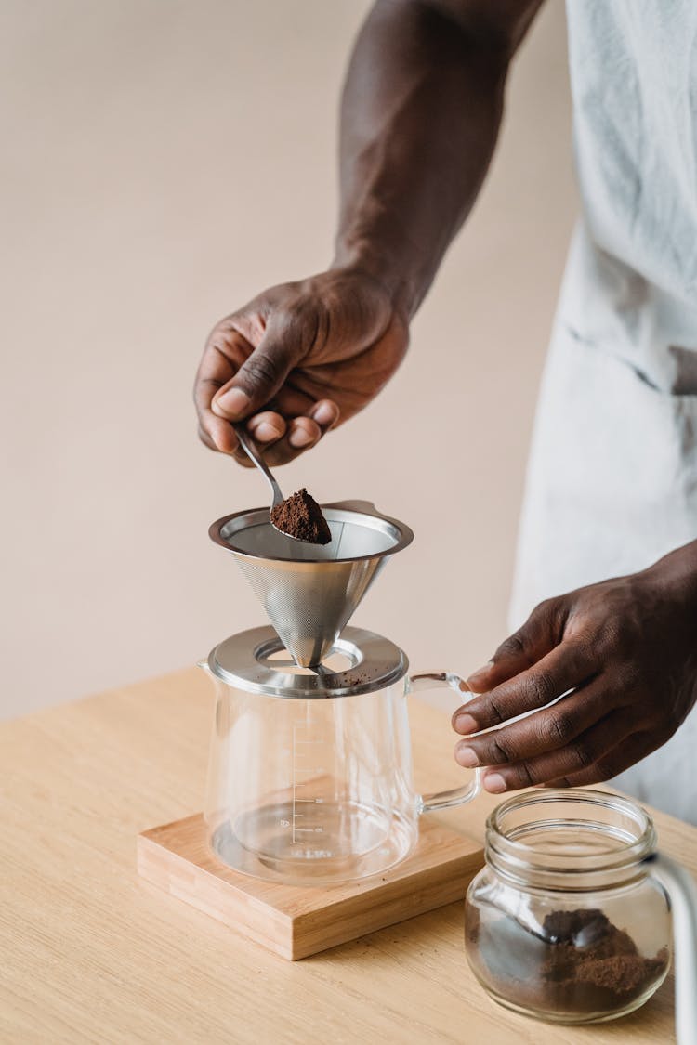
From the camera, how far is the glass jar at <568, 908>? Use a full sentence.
Seen from the camera, the glass jar at <568, 908> lies at a depth of 88.7 cm.
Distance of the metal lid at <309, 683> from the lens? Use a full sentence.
In this image, the depth of the metal lid at <309, 683> is roughly 97.7 cm.
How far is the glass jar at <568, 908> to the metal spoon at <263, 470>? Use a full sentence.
Measured in 3D, the distance from the glass jar at <568, 908> to the metal spoon at <263, 470> is 31.2 cm.
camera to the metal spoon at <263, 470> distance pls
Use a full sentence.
By my estimate, the metal spoon at <263, 470> is 107.0 cm from the camera.
